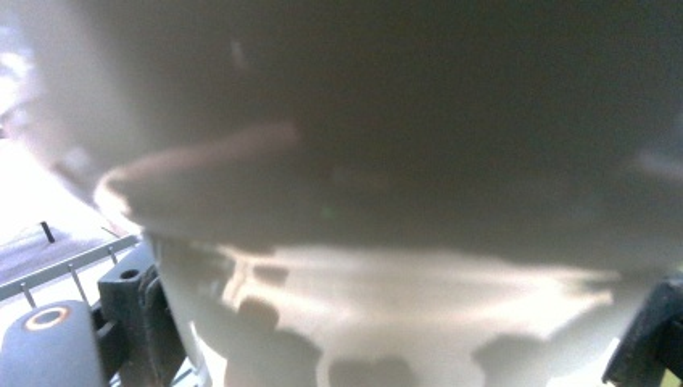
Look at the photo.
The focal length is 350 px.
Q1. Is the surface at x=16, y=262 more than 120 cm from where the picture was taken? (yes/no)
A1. Yes

